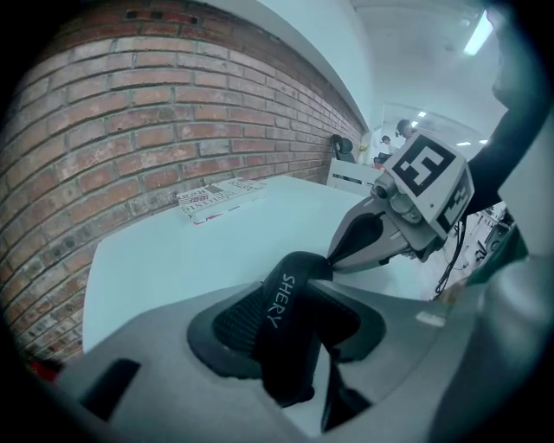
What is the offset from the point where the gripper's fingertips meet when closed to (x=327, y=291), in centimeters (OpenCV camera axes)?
(2.2, -0.8, -3.5)

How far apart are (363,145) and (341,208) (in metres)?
1.75

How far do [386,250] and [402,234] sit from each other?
0.079ft

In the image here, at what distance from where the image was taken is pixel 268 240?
251 mm

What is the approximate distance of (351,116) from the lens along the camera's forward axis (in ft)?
4.22

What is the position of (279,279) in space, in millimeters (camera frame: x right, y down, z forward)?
(-1, 53, 112)

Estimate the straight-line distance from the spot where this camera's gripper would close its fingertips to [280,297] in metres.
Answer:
0.02

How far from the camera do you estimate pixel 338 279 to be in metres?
0.18

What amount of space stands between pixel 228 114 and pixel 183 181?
0.28 m

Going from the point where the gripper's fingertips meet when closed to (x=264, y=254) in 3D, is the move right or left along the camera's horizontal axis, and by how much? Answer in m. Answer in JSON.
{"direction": "left", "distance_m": 0.036}

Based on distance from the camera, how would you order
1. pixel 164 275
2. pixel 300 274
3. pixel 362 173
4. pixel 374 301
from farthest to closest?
pixel 362 173
pixel 164 275
pixel 300 274
pixel 374 301

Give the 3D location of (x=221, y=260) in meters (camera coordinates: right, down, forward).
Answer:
(-0.098, 0.066, 0.200)

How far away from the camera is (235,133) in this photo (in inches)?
16.47

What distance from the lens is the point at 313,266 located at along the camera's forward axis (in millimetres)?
125

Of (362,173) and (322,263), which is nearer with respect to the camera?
(322,263)

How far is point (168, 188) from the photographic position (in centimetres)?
31.5

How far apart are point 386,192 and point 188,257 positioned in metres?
0.30

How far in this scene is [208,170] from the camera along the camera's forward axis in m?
0.40

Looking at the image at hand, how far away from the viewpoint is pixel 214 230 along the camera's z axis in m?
0.26

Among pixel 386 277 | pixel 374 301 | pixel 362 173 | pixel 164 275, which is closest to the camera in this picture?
pixel 374 301

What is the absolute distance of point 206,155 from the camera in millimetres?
371

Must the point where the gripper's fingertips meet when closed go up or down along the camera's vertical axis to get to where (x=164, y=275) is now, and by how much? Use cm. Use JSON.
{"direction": "down", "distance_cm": 3.4}

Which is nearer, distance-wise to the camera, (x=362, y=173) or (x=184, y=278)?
(x=184, y=278)

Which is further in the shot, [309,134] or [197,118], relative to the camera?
[309,134]

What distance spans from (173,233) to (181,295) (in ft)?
0.54

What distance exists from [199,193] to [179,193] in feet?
0.25

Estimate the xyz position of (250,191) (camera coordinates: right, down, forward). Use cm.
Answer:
(-8.8, -8.4, 37.4)
